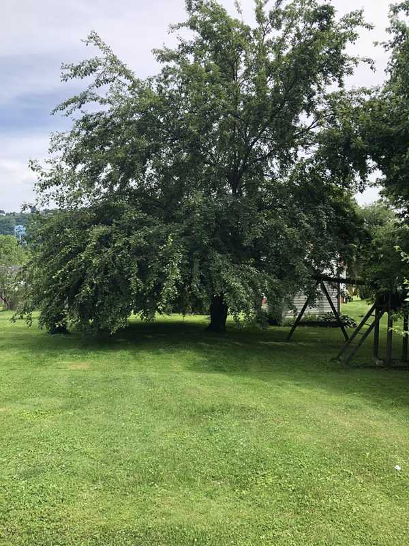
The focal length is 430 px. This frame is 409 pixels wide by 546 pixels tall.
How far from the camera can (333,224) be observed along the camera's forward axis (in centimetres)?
1184

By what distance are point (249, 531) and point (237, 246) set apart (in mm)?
9036

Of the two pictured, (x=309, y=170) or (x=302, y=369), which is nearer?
(x=302, y=369)

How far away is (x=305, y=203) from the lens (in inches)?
475

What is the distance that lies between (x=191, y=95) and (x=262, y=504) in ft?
33.3

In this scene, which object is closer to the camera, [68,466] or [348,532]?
[348,532]

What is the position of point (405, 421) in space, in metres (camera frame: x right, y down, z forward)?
(2.56, 1.89, 5.49)

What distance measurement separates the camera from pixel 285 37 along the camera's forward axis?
11336mm

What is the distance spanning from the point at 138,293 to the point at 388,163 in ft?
21.5

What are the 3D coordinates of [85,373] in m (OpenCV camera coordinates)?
(-2.10, 1.78, 7.64)

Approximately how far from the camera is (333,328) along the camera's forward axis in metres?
17.5

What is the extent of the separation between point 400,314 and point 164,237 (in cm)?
555

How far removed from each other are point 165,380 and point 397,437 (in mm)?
3673

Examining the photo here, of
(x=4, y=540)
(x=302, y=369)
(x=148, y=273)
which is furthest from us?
(x=148, y=273)

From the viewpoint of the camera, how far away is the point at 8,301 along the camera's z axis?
1124 inches

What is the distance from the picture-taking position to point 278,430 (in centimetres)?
493

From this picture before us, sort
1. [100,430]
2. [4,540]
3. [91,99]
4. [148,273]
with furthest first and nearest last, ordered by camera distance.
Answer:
1. [91,99]
2. [148,273]
3. [100,430]
4. [4,540]

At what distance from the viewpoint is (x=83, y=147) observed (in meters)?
12.2

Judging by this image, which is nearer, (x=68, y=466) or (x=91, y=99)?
(x=68, y=466)

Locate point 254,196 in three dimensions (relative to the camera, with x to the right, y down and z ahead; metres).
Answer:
(1.36, -2.07, 11.74)

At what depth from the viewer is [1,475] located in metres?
3.78

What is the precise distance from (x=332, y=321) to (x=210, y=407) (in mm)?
14166

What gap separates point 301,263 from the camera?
414 inches
